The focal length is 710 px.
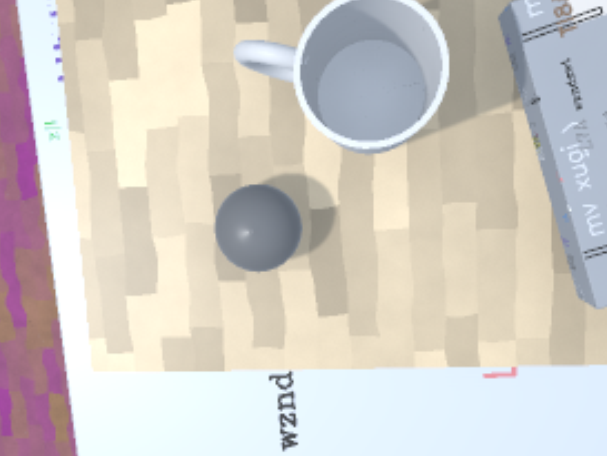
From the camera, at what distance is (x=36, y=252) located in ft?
4.684

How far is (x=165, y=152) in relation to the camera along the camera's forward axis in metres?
0.430

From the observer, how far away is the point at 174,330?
438 mm

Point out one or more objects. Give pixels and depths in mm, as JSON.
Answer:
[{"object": "mug", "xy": [361, 70], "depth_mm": 412}, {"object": "ball", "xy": [259, 228], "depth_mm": 378}]

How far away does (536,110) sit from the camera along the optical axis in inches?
14.99

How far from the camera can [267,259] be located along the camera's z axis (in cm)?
38.6

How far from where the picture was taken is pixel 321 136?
1.381 ft

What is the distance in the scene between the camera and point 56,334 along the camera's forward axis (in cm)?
143.7
